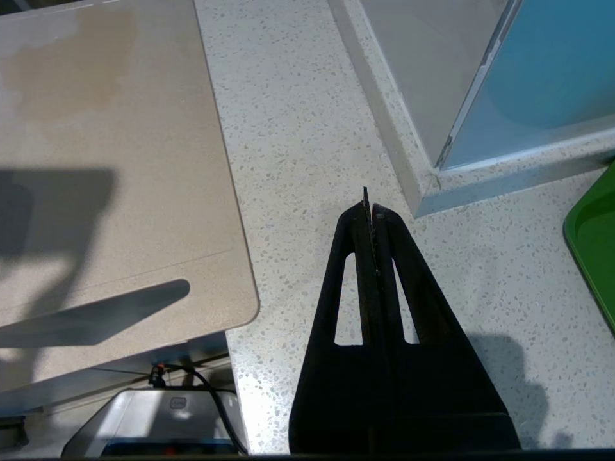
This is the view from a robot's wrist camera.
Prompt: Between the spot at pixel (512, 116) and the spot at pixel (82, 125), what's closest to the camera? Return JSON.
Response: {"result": "spot at pixel (512, 116)"}

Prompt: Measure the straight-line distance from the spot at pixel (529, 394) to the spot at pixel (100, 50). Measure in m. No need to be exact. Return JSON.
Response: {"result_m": 0.45}

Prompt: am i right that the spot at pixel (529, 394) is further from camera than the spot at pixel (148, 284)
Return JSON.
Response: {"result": false}

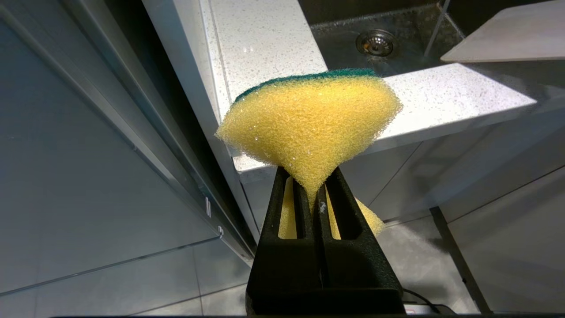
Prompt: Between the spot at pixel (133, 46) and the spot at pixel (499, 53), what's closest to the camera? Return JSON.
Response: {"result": "spot at pixel (133, 46)"}

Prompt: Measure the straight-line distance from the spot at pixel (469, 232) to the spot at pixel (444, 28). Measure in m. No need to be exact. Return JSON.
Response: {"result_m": 0.64}

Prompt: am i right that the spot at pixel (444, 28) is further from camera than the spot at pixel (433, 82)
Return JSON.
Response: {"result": true}

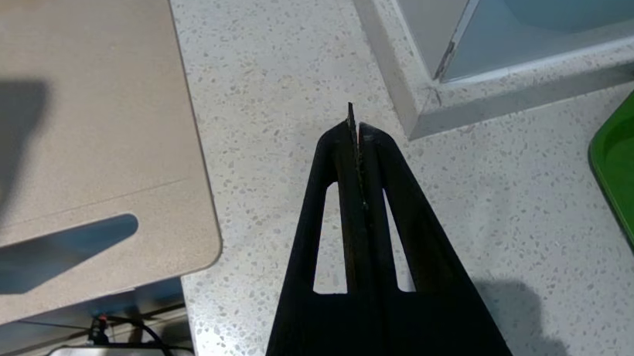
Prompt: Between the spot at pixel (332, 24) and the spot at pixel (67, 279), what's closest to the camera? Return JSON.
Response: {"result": "spot at pixel (67, 279)"}

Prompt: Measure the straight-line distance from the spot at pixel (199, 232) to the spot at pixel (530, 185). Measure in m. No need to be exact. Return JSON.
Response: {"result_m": 0.21}

